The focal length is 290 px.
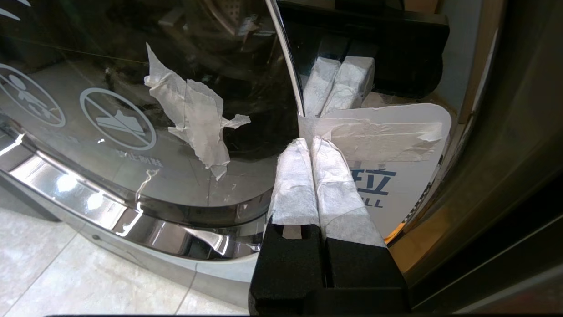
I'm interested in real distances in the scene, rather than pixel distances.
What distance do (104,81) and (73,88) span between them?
0.138 ft

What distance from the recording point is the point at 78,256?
2.380 feet

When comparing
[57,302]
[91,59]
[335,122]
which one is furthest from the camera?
[57,302]

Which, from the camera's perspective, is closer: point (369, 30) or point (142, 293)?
point (369, 30)

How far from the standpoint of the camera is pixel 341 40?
164 mm

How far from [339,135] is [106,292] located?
29.43 inches

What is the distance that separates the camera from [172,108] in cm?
19.1

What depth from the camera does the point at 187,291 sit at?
0.672 metres

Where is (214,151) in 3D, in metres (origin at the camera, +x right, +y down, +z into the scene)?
(-0.048, -0.005, 0.215)

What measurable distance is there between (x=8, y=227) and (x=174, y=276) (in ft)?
1.606

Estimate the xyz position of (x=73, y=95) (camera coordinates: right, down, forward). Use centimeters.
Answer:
(-16.4, -4.9, 23.6)

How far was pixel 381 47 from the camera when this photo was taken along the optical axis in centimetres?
15.8

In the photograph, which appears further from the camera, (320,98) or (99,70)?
(99,70)

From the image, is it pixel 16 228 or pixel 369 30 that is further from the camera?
pixel 16 228

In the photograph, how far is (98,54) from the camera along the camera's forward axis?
190 millimetres

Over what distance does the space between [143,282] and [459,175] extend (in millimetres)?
715

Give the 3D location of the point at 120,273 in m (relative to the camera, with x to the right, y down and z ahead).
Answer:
(-0.374, 0.267, 0.699)

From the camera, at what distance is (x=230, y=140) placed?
0.212 m

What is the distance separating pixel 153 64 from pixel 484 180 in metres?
0.211

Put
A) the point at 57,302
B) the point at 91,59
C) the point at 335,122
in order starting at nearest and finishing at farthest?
the point at 335,122 → the point at 91,59 → the point at 57,302

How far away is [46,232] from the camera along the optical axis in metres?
0.766

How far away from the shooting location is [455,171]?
176mm

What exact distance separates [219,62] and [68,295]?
2.495 ft
